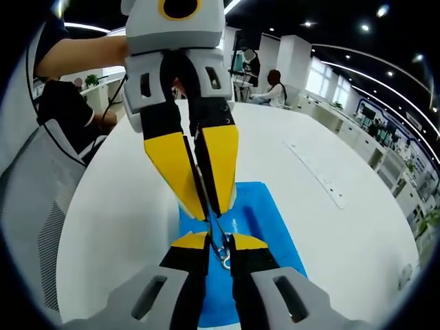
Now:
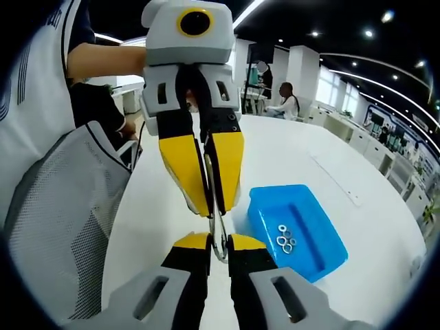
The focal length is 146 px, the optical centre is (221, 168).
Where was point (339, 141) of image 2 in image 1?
[326, 130]
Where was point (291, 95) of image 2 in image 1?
[279, 83]
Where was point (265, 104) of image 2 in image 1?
[251, 92]
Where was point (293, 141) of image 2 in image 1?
[269, 128]
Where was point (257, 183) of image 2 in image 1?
hidden
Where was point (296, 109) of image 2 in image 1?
[283, 97]
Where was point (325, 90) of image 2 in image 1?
[316, 80]
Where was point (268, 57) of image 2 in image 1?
[255, 44]
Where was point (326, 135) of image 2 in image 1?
[310, 123]
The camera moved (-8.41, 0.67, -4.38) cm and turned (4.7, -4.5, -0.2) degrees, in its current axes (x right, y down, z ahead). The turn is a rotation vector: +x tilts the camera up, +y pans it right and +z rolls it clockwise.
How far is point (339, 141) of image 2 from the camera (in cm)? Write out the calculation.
In image 1: (326, 130)
Lens distortion: too large to triangulate
Depth ~ 74.3 cm
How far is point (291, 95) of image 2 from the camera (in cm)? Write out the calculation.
In image 1: (279, 83)
Lens distortion: too large to triangulate
Depth ~ 195.2 cm
